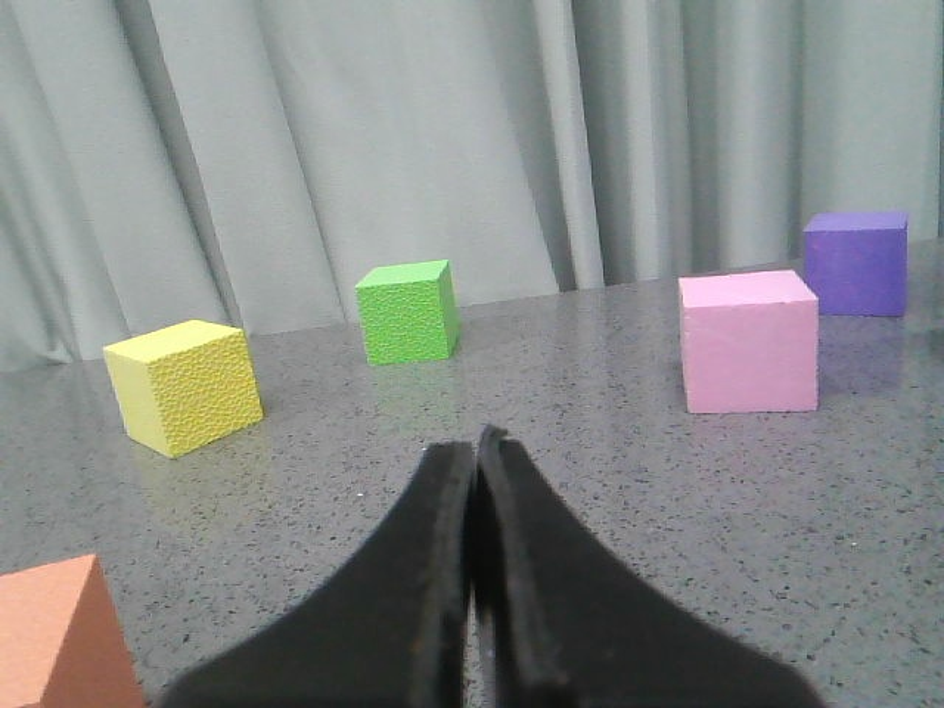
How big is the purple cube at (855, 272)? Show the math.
Real span ≈ 7.2 cm
Edges: (855, 213), (855, 314)
Span in the image = 314 - 213 = 101 px
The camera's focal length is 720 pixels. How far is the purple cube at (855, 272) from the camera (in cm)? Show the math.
Distance = focal length · real span / span in the image = 720 · 7.2 / 101 = 51.3 cm
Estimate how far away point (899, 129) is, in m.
0.638
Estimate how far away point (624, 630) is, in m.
0.064
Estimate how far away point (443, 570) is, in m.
0.078
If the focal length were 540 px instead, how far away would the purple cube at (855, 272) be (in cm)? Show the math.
Distance = focal length · real span / span in the image = 540 · 7.2 / 101 = 38.5 cm
